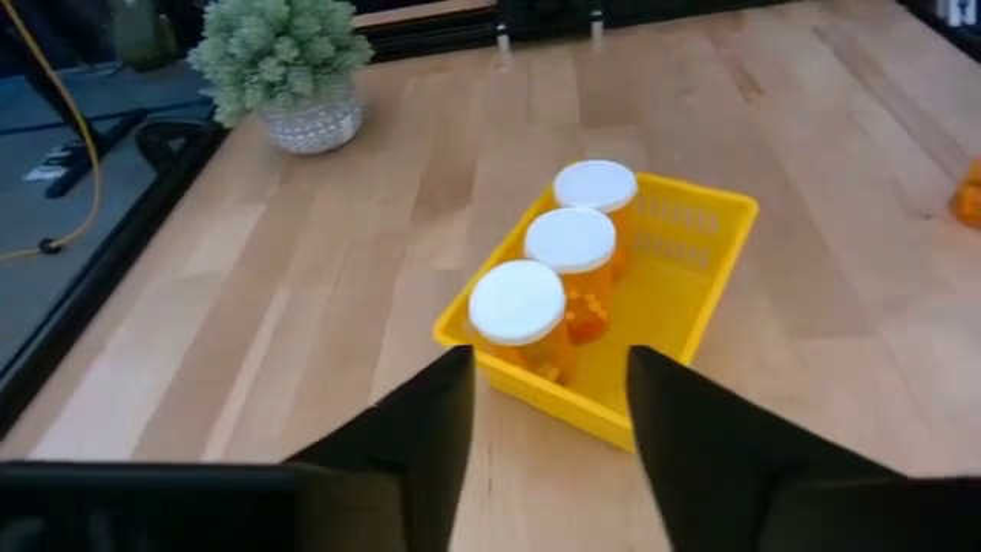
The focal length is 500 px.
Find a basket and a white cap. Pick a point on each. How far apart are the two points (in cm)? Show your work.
Basket: pixel (693, 224), depth ~ 28.2 cm
White cap: pixel (518, 293), depth ~ 21.8 cm
Gap in the image plane ~ 10.9 cm
Depth gap = 28.2 - 21.8 = 6.4 cm
Straight-line distance = sqrt(gap in the image plane**2 + depth gap**2) = sqrt(10.9**2 + 6.4**2) = 12.6 cm
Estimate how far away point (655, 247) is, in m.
0.304
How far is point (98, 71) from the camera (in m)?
2.800
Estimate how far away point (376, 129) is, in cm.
48.7
